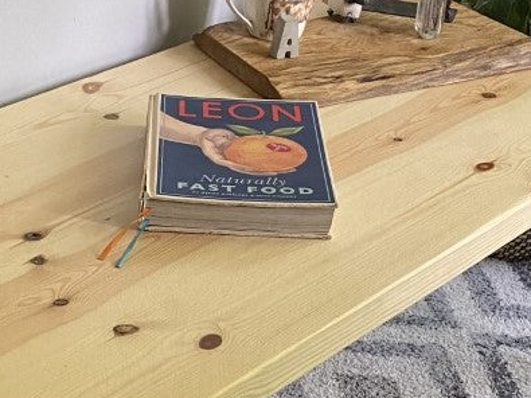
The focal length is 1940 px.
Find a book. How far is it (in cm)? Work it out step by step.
Location: (237, 167)
Edge pixels: (147, 153), (331, 182)
Size in the image = √((331 − 147)² + (182 − 153)²) = 186 px
Physical size ≈ 19.0 cm
Depth = focal length × physical size / size in the image = 1940 × 19.0 / 186 = 198.2 cm
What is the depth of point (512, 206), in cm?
199.2
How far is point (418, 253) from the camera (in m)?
1.91
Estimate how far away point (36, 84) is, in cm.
222.7
